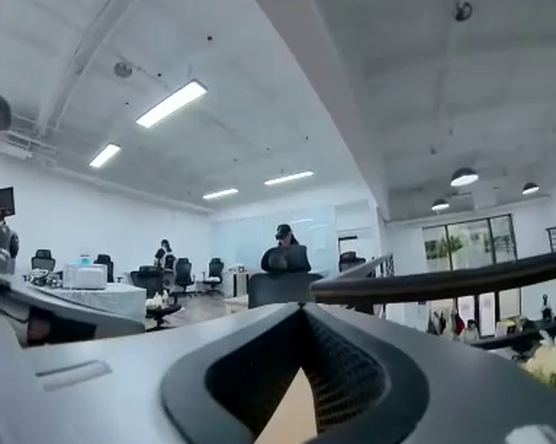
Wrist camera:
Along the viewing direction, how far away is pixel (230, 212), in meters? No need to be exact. Depth: 6.82 meters.
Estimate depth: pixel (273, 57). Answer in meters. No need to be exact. Around 2.58 meters.
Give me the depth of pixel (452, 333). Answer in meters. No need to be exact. The depth is 6.26 meters.
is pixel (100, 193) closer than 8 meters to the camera Yes
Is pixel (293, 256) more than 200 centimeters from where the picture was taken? No
